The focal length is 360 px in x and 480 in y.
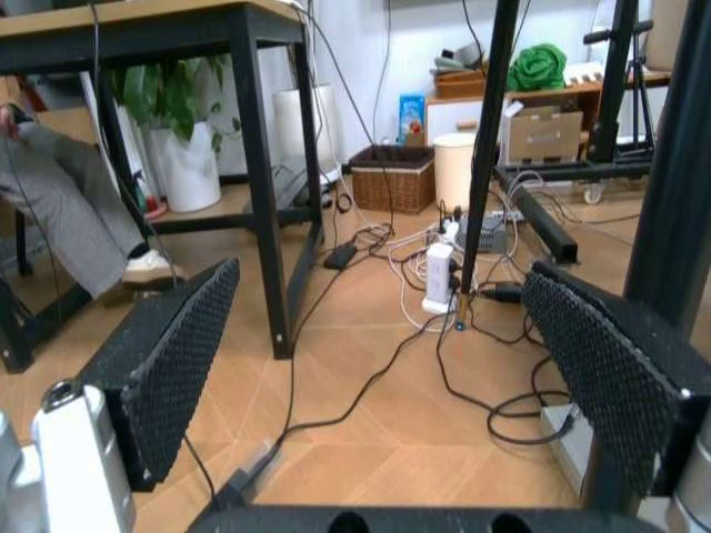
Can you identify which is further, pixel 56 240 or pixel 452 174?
pixel 452 174

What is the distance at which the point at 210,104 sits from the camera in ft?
8.136

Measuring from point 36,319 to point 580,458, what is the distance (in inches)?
64.12

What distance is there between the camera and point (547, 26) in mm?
2212

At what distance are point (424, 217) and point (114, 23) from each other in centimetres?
140.6

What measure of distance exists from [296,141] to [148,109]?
841 mm

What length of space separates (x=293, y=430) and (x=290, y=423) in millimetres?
22

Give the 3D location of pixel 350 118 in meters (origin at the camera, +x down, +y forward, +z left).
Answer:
(-0.796, 2.508, 0.025)

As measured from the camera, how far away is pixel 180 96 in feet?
6.599

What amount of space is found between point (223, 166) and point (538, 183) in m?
2.113

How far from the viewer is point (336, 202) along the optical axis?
6.944 ft

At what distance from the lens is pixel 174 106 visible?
202.5 cm

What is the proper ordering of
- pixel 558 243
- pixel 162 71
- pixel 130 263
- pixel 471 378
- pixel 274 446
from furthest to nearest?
1. pixel 162 71
2. pixel 130 263
3. pixel 558 243
4. pixel 471 378
5. pixel 274 446

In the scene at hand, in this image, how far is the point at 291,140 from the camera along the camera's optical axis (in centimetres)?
218.7

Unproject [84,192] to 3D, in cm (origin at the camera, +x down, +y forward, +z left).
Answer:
(-21.0, 127.9, 96.6)

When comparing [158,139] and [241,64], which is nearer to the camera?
[241,64]

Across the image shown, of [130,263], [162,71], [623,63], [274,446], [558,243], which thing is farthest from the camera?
[162,71]

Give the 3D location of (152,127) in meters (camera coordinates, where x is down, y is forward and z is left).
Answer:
(-0.649, 2.153, 1.214)

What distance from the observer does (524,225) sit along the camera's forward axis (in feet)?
5.503

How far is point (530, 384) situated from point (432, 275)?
1.249 ft

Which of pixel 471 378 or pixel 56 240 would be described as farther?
pixel 56 240

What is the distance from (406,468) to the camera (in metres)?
0.759

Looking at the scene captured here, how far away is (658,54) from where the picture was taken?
201.5cm
